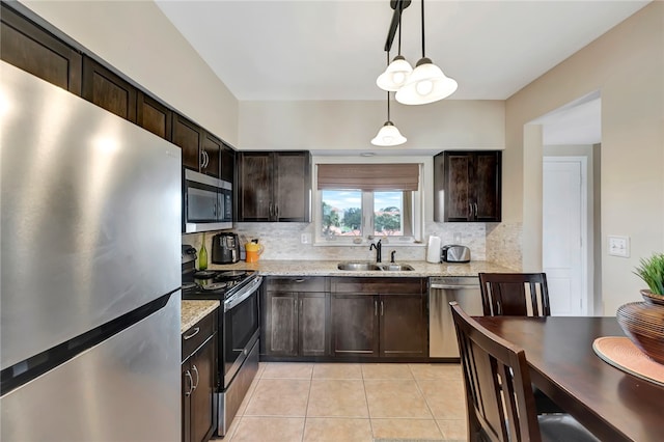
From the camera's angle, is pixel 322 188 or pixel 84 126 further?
pixel 322 188

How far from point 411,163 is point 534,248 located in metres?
1.54

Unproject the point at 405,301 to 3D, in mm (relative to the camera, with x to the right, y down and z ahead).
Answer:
(706, 776, 2730)

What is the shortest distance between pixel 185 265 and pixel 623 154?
3.24 m

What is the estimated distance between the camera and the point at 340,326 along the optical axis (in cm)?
275

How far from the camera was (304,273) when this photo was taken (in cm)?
274

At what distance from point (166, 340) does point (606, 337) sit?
6.25ft

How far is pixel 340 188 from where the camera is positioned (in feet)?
11.3

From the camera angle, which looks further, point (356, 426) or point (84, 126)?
point (356, 426)

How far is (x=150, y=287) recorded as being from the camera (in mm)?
986

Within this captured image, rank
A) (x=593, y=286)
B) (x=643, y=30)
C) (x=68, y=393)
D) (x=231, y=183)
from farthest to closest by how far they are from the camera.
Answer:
(x=593, y=286) > (x=231, y=183) > (x=643, y=30) > (x=68, y=393)

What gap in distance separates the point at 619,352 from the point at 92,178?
75.8 inches

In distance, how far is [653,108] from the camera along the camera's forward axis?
1.57 m

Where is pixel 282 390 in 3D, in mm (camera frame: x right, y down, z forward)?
(-409, 1408, 2348)

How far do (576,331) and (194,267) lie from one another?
2.77 m

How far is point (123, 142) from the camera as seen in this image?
86cm

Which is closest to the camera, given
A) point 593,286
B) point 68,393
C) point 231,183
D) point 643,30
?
point 68,393

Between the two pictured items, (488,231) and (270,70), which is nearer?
(270,70)

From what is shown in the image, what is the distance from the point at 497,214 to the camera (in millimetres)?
3037

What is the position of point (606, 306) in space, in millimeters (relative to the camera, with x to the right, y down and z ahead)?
(1801, 562, 1856)

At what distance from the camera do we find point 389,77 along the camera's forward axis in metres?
1.38

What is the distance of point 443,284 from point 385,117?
181 centimetres

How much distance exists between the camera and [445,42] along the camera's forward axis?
1.99m
